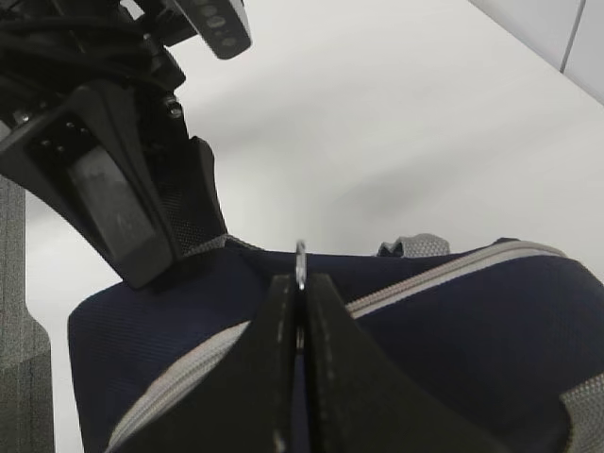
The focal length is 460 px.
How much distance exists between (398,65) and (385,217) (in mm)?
229

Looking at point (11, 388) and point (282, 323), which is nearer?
point (282, 323)

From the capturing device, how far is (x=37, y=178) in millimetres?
177

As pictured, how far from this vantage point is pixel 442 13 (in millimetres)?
620

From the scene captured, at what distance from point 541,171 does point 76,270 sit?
0.476 m

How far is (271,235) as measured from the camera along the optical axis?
467 mm

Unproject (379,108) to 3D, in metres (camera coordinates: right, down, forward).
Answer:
(0.089, -0.119, 0.543)

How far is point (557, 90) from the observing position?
501mm

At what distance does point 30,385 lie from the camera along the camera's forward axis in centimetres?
126.8

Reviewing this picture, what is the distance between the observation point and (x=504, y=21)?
1.904 ft

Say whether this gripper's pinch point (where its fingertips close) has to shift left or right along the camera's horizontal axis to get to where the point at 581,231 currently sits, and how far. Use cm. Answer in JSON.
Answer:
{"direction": "right", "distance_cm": 24.1}

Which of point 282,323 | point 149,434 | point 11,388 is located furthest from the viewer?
point 11,388

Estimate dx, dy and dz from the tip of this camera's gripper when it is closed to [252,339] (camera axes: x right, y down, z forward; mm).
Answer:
(-8, -1, -35)

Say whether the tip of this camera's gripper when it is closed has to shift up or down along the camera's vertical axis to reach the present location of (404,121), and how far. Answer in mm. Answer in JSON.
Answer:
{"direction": "up", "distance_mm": 125}

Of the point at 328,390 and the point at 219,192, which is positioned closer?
the point at 328,390

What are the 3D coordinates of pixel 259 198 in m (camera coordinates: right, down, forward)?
(-0.049, -0.012, 0.499)

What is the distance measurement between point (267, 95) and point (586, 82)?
1.180 ft

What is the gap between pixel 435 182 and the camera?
46.5cm

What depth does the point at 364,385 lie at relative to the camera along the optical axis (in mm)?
71

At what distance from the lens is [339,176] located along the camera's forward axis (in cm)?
49.5

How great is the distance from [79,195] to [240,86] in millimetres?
464

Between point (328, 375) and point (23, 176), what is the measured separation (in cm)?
15.5

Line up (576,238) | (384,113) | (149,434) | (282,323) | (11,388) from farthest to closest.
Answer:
1. (11,388)
2. (384,113)
3. (576,238)
4. (282,323)
5. (149,434)

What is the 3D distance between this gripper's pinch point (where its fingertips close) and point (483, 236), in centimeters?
34.0

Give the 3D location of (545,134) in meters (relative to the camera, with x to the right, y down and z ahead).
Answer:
(0.244, -0.076, 0.472)

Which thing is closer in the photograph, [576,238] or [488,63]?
[576,238]

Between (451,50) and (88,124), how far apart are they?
1.647ft
